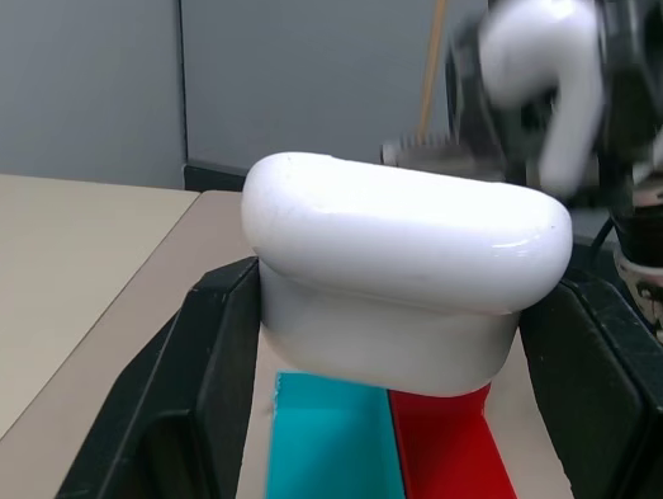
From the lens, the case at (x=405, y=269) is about 7.7 centimeters away.
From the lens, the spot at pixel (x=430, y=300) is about 8.0 centimeters away.
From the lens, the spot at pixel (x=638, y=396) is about 6.0 centimeters away.
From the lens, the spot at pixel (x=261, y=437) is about 31.3 centimeters away.
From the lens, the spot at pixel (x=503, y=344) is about 9.2 centimeters away.
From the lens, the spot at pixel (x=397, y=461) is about 27.3 centimeters away.
